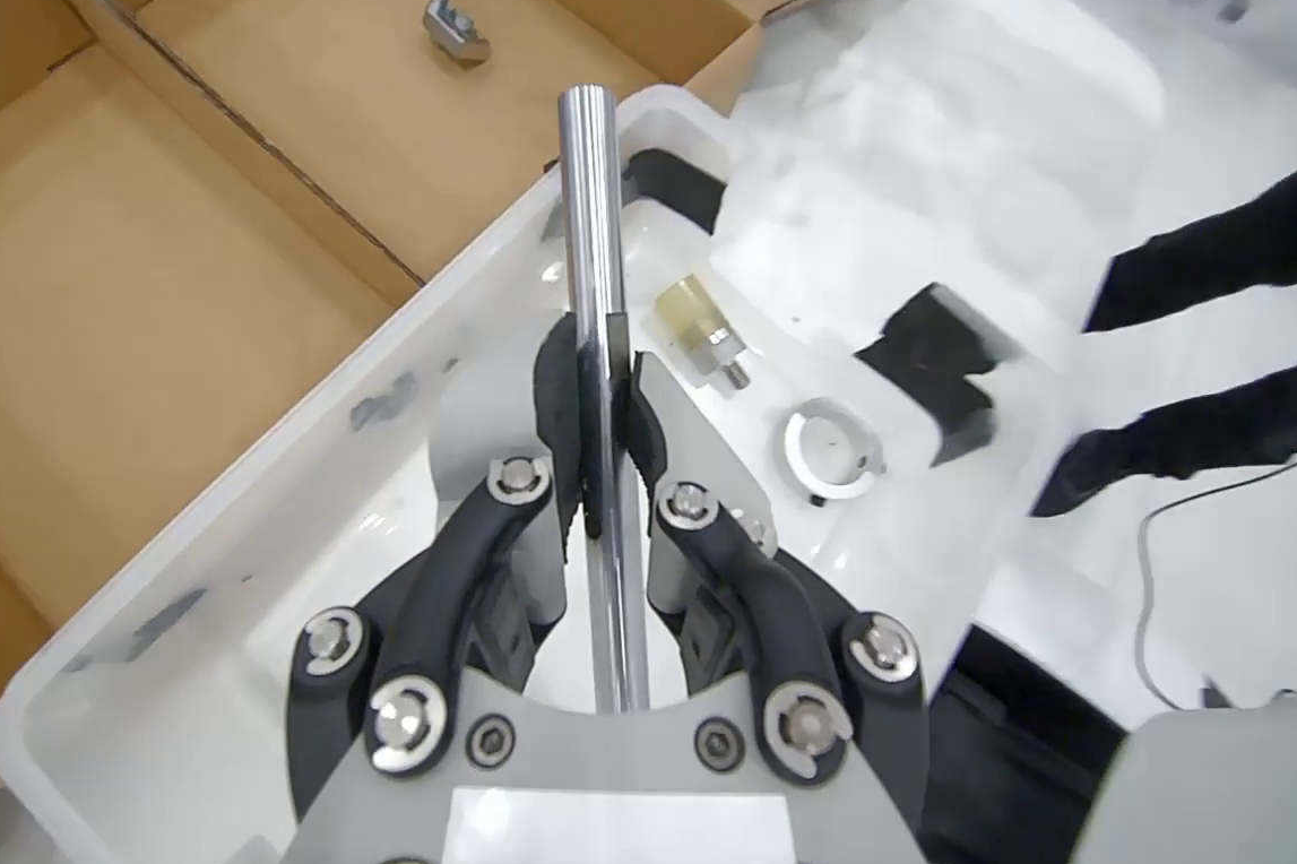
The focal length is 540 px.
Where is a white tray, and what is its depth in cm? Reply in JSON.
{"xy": [239, 480], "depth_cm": 15.5}
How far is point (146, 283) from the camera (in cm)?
26.1
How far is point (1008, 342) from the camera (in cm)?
18.8
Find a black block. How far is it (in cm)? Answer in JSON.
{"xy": [942, 391], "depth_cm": 22.2}
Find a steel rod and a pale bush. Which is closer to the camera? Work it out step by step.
Steel rod: pixel (593, 231), depth ≈ 12.4 cm
Pale bush: pixel (703, 327), depth ≈ 26.0 cm
Compare the depths: 12.4 < 26.0
Closer to the camera: steel rod
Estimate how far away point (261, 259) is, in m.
0.270
